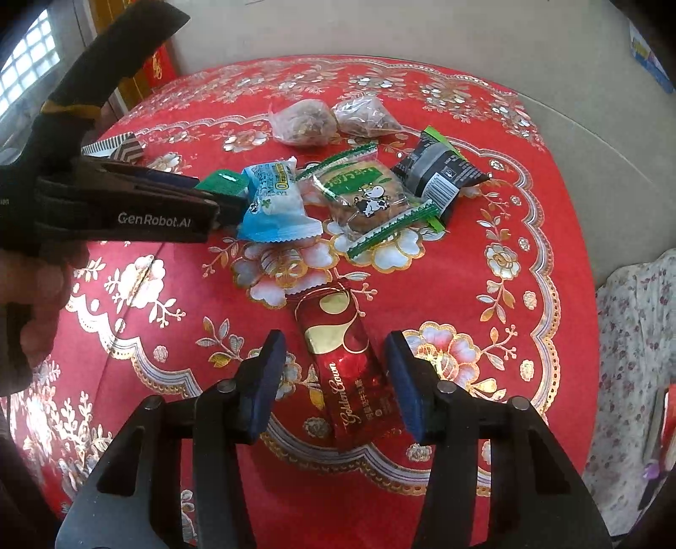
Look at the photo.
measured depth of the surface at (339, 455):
4.0 inches
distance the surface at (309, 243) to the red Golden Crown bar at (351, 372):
3.2 inches
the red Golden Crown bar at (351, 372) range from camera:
4.4 inches
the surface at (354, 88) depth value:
11.0 inches
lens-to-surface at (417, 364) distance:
3.5 inches
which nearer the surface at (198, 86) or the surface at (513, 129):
the surface at (513, 129)
